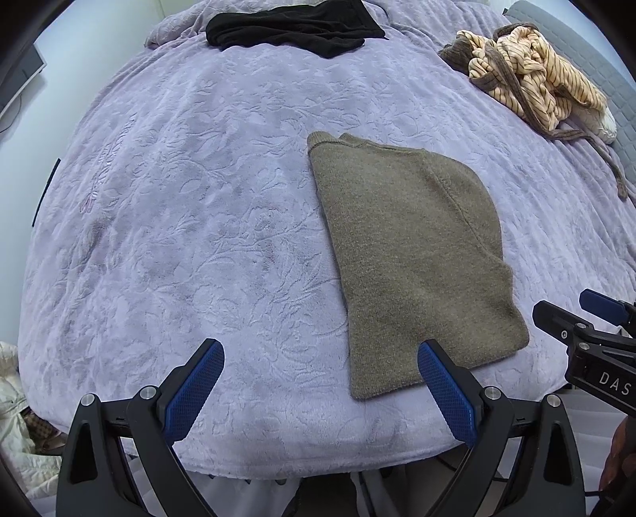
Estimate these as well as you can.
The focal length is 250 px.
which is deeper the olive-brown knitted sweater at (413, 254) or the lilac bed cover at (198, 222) lilac bed cover
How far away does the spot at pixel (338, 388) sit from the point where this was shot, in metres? 0.206
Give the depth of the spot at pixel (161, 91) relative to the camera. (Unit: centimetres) 34.1
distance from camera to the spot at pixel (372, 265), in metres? 0.204
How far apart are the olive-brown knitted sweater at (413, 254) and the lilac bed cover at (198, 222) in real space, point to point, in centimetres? 23.9
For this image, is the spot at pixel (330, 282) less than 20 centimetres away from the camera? no
